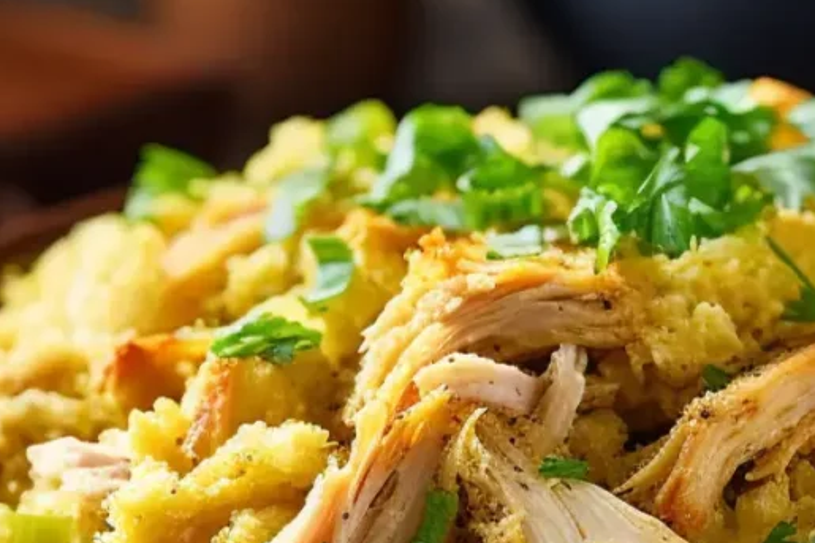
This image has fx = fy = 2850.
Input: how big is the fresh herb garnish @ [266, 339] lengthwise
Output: 1.7 centimetres.
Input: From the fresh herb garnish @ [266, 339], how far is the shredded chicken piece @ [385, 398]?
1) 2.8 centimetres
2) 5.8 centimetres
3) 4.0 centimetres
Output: 1
